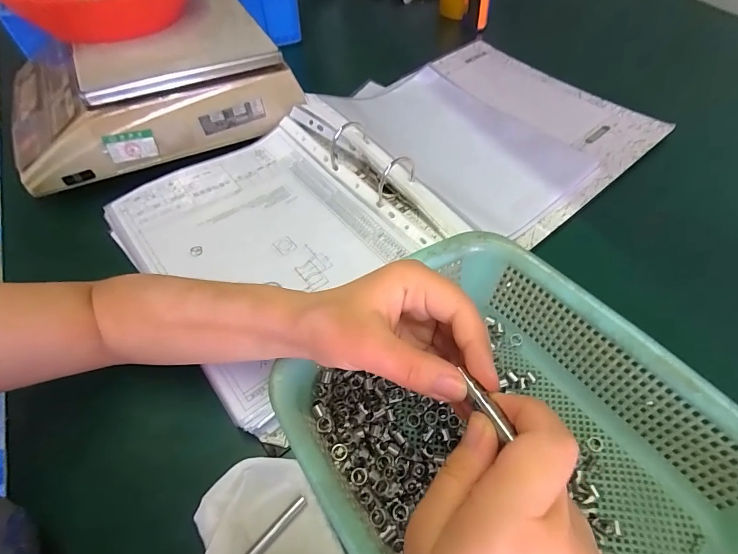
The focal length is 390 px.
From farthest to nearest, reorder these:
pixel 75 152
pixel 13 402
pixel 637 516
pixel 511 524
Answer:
pixel 75 152 → pixel 13 402 → pixel 637 516 → pixel 511 524

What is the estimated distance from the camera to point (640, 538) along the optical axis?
0.245 m

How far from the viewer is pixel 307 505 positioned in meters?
0.269

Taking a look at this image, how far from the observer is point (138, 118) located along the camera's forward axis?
1.410 ft

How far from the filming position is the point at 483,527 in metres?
0.135

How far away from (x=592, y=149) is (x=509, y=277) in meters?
0.305

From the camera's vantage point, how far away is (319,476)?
218 mm

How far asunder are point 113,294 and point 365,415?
203mm

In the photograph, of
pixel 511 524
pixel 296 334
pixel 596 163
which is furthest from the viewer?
pixel 596 163

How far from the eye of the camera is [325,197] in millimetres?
441

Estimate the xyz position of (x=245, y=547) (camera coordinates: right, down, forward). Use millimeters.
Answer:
(-81, 179, 255)

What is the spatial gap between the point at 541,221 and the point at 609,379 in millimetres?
206

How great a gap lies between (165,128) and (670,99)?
950 mm

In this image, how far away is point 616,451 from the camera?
10.88 inches

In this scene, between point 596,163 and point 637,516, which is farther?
point 596,163

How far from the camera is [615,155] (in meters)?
0.495

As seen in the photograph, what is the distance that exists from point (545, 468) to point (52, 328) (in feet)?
0.976

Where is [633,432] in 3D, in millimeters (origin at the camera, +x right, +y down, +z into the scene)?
(195, 115, 275)

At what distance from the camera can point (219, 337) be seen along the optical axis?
0.856 feet

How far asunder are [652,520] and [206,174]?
512 mm

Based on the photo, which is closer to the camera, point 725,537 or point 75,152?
point 725,537

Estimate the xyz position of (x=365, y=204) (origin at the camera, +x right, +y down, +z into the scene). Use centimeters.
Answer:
(-0.3, -7.7, 42.9)

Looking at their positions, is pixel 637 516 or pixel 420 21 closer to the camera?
pixel 637 516
